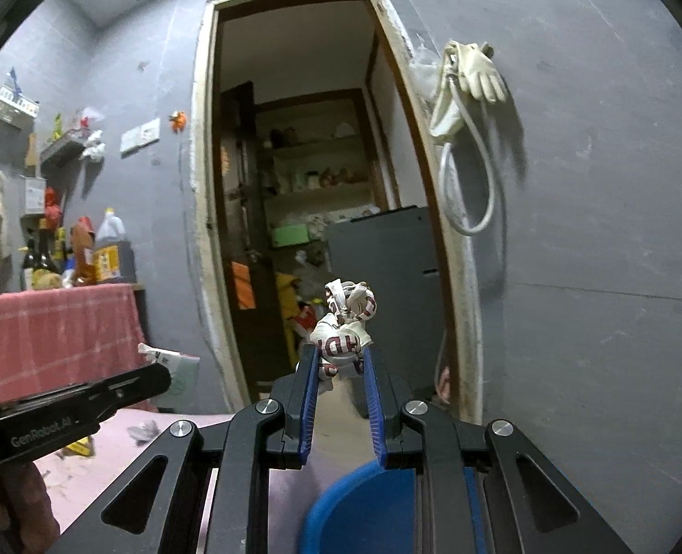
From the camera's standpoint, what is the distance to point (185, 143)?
28.03 inches

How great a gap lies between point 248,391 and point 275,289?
82.5 centimetres

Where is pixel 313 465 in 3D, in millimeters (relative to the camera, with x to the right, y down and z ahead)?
(-35, 247, 313)

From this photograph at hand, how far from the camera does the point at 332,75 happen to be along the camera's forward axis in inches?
69.64

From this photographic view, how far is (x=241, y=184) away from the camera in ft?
5.066

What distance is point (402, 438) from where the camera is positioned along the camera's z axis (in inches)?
2.79

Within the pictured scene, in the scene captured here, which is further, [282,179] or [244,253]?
[282,179]

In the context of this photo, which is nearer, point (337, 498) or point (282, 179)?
point (337, 498)

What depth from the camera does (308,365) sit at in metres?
0.103

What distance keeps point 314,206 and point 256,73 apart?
1.109m

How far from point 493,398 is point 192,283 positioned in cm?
98.5

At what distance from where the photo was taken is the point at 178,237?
2.357ft

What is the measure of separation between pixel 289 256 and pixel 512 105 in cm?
148.9

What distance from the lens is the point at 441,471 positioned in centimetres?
5.3

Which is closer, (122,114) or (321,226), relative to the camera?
(122,114)

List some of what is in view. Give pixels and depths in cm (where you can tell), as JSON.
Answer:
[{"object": "red cloth", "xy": [62, 336]}, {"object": "open doorway", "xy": [302, 202], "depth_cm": 200.2}, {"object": "blue basin", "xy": [362, 516], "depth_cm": 28.5}]

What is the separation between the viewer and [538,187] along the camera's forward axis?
508 mm

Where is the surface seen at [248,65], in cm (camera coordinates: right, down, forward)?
(-61.5, -143.3, 145.2)
